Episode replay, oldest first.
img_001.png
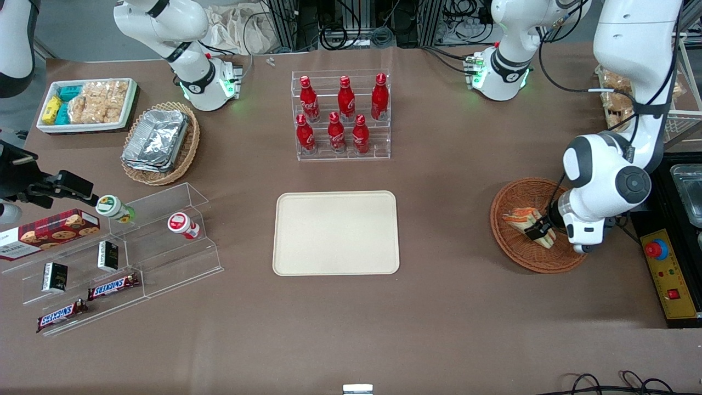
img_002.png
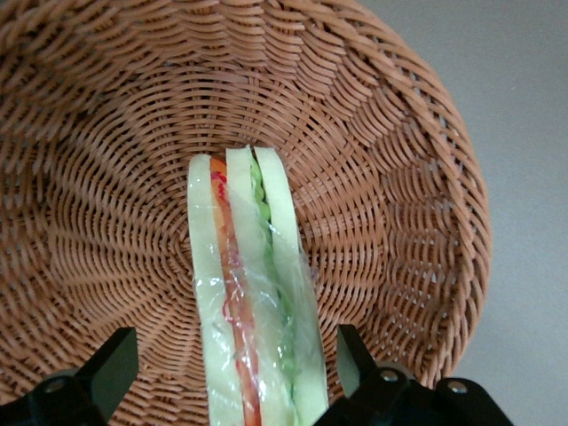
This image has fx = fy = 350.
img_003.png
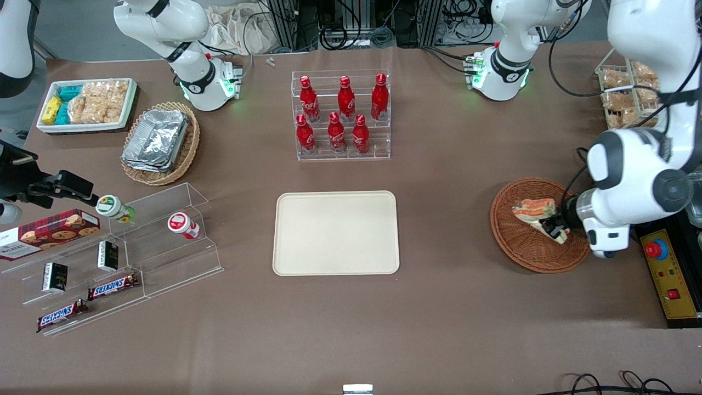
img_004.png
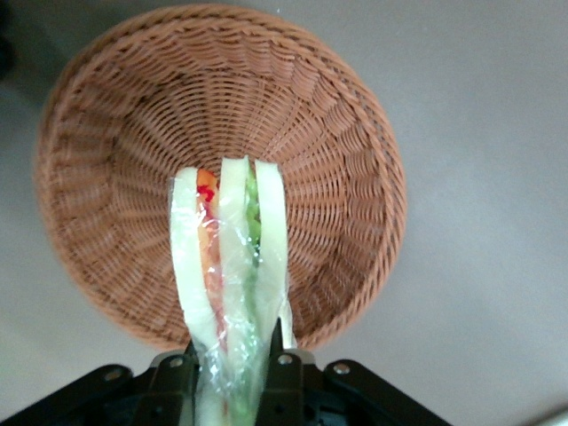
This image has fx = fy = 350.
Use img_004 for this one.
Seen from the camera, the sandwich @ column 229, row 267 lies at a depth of 13 centimeters.
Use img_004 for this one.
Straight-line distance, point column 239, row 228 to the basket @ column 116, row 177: 22 centimeters.
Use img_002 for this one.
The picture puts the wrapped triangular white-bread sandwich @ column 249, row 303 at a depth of 15 centimeters.
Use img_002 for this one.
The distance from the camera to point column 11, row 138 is 18 centimeters.
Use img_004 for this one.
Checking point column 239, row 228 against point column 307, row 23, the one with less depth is point column 239, row 228.
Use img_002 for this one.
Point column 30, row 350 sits 21 centimeters from the camera.
